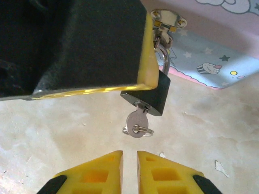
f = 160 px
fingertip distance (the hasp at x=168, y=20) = 0.086 metres
